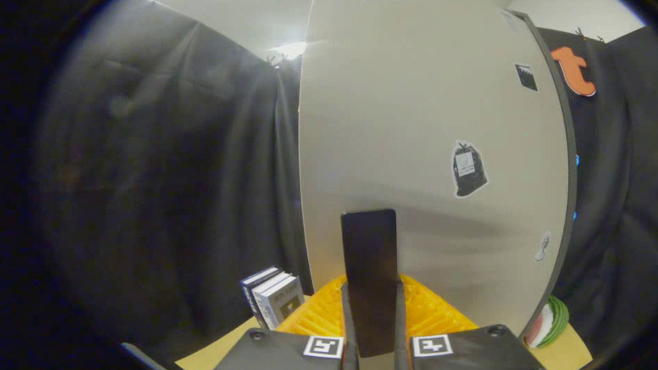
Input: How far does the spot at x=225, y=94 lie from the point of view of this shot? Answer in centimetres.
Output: I'd estimate 77 centimetres.
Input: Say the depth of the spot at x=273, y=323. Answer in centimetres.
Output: That's 55 centimetres.
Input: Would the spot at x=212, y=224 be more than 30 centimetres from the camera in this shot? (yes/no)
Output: Yes
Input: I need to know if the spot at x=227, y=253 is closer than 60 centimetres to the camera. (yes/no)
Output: No
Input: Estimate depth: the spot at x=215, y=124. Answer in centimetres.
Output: About 75 centimetres.
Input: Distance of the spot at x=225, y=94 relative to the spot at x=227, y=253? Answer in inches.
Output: About 27 inches apart.
